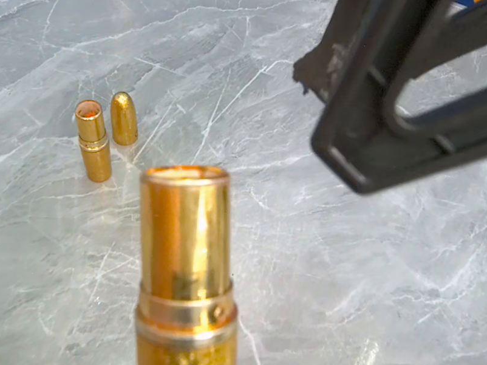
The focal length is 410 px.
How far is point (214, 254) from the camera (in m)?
0.071
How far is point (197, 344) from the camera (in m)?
0.069
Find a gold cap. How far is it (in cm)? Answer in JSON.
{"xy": [122, 102], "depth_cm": 28.6}
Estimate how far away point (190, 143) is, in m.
0.314
